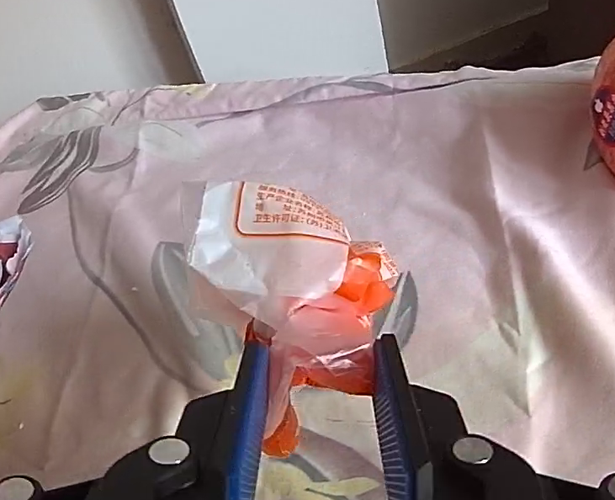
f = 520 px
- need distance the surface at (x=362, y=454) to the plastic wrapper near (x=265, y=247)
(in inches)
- That's roughly 4 in.
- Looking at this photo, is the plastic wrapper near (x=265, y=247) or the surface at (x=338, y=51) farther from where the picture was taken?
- The surface at (x=338, y=51) lies farther out.
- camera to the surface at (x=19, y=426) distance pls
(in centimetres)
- Looks like 21 cm.
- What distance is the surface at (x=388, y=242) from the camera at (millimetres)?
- That's 234 mm.
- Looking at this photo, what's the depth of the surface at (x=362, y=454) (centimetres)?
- About 17 cm from the camera.
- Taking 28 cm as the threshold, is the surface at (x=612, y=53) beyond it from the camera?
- No
